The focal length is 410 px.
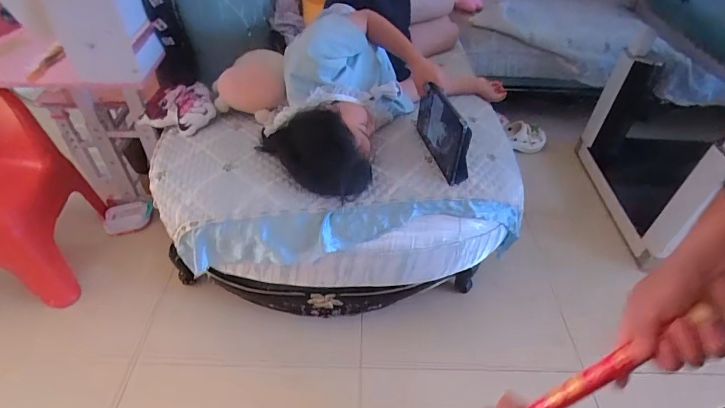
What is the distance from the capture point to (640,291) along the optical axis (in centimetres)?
38.6

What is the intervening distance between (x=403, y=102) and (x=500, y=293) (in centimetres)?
63.7

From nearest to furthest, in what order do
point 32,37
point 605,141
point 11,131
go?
point 32,37 < point 11,131 < point 605,141

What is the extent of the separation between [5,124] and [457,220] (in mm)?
1234

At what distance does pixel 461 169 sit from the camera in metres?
0.98

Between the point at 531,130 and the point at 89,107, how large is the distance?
168.0 centimetres

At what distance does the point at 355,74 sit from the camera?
105.3 cm

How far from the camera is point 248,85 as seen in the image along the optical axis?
1118 mm

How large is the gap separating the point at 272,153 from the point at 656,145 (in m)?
1.80

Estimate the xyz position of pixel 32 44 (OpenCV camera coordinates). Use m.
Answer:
(-0.807, -0.392, 1.015)

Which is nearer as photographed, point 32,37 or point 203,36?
point 32,37

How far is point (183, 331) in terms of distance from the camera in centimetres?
114.2

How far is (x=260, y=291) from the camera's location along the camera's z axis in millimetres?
1064

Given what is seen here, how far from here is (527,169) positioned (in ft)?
6.13

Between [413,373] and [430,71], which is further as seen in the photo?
[430,71]

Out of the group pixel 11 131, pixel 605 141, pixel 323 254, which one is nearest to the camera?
pixel 323 254

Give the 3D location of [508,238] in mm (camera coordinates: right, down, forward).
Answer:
(376, 88, 1069)

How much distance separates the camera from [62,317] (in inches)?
46.77

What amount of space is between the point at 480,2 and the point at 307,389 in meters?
1.83

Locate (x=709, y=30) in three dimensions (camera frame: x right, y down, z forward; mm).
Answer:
(1005, -502, 1200)

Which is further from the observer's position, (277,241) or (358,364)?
(358,364)

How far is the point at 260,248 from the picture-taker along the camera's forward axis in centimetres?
88.7

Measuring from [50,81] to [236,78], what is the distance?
505 mm
